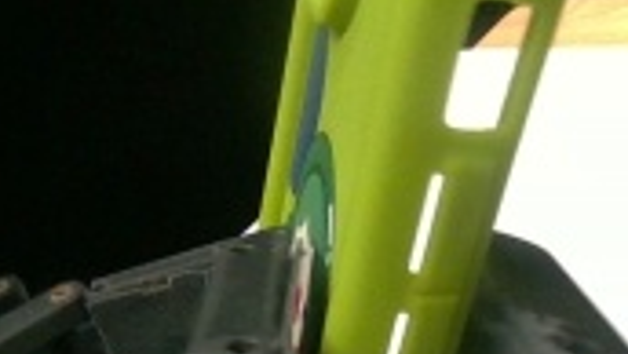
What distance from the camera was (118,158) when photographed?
985mm

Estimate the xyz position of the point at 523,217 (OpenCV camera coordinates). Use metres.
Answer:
(0.097, 0.019, 0.371)

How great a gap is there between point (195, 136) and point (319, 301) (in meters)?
0.974

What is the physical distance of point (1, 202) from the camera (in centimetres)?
91.1

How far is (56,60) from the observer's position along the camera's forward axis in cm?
93.3

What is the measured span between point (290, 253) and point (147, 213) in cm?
95.2

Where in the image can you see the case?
[439, 93]

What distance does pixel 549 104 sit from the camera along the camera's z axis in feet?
1.437

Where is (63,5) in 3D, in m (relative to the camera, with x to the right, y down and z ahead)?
(-0.289, -0.196, 0.932)

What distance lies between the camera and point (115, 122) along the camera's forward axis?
97.9cm

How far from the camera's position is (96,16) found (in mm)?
955

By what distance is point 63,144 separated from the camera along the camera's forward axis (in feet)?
3.097

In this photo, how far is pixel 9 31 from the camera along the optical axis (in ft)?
2.948

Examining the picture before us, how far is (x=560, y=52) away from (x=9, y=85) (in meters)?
0.650
